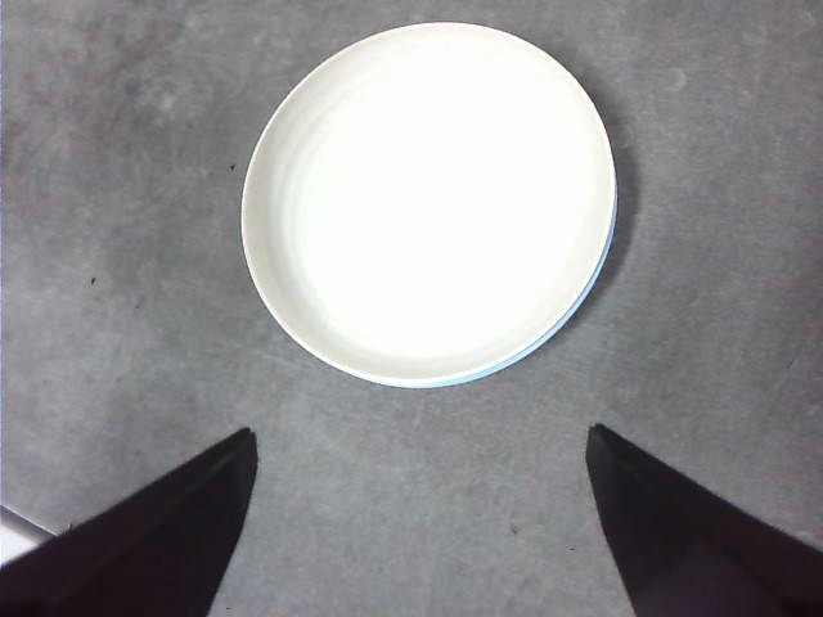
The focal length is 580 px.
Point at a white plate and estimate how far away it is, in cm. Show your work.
Location: (430, 206)
Endpoints: (243, 205), (615, 205)
Size in the image = 615 - 243 = 372 px
True size ≈ 21.4 cm
Depth = focal length × true size / size in the image = 580 × 21.4 / 372 = 33.4 cm
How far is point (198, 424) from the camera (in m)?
0.349
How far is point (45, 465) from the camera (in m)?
0.369
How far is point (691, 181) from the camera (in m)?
0.311
